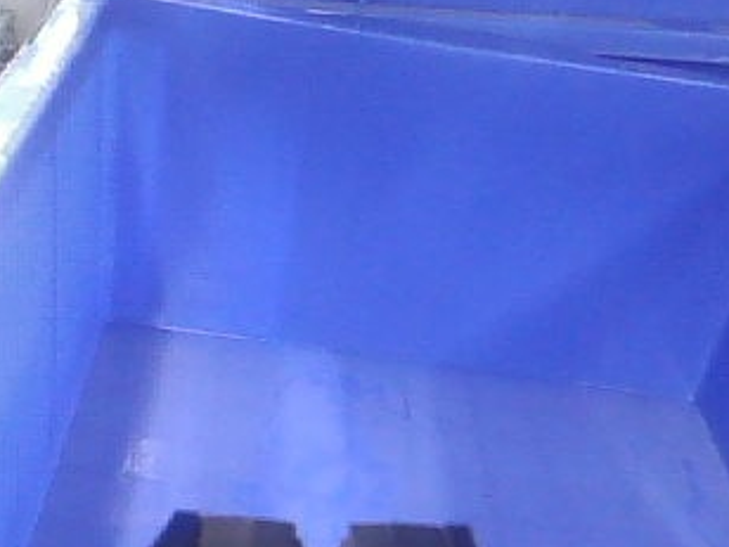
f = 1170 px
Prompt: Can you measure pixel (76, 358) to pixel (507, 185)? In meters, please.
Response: About 0.216 meters.

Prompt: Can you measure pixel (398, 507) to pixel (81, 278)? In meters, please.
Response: About 0.168 meters.

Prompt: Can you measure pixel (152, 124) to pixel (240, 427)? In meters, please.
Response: About 0.147 meters.

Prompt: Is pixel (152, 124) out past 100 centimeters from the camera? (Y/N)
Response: N

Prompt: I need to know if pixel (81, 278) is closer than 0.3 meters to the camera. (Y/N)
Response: N

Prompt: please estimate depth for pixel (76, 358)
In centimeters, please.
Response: Maybe 50.2 centimeters.

